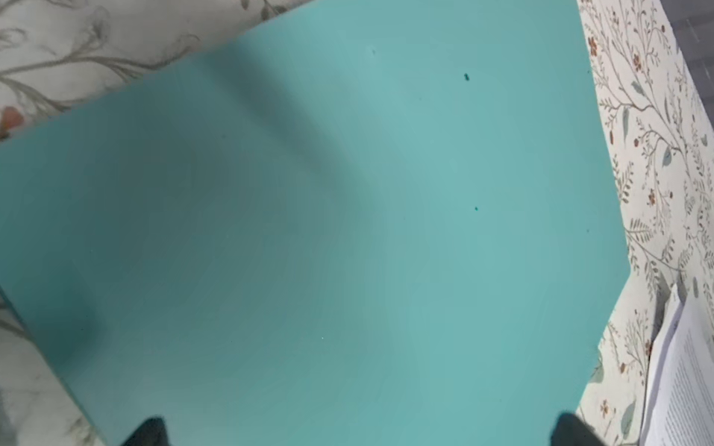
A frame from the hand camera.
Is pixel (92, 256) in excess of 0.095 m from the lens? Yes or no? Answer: Yes.
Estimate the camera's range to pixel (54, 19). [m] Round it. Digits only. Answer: 0.12
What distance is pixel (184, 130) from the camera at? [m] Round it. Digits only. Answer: 0.13
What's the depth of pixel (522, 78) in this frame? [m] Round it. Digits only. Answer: 0.25
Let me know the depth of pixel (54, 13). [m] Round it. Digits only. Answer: 0.12
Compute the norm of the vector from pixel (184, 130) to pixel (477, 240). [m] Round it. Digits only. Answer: 0.14
